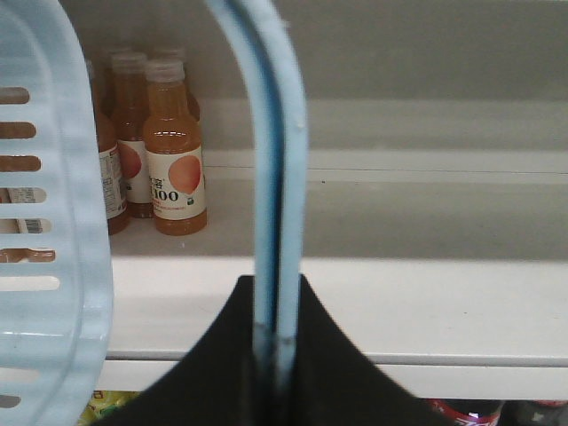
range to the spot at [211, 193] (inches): 25.4
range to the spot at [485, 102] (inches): 23.8
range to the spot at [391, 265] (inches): 19.1
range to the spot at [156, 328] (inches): 16.1
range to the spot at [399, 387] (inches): 2.9
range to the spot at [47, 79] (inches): 8.1
